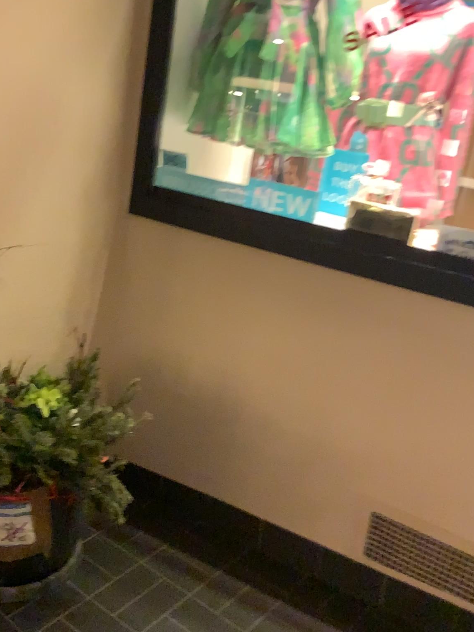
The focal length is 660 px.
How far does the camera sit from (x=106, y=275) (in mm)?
2232

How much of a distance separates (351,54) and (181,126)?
0.59m

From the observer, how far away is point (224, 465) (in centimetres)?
217

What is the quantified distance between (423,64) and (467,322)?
0.93 metres

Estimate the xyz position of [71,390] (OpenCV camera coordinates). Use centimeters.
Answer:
(-47, 21, 188)

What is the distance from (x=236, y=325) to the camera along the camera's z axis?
2.04 metres

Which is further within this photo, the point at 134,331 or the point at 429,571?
the point at 134,331

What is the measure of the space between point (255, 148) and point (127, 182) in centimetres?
45

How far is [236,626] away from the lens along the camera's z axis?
1.80m

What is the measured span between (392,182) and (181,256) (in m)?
0.73

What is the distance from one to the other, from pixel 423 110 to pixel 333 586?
1497 mm

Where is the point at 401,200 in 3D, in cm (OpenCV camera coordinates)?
(54, -38, 216)

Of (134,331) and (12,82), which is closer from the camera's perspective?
(12,82)

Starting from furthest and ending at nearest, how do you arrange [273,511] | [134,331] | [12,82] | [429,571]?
[134,331]
[273,511]
[429,571]
[12,82]

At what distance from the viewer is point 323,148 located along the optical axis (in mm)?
2052

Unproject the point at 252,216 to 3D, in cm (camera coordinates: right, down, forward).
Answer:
(5, -30, 195)

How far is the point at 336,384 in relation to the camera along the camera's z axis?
6.21 feet

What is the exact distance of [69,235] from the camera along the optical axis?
2.04 meters

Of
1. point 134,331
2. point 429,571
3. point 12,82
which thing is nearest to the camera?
point 12,82

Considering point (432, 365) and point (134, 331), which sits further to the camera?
point (134, 331)

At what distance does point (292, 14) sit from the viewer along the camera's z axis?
1.89 m

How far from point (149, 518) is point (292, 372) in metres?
0.72

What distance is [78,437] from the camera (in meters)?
1.72
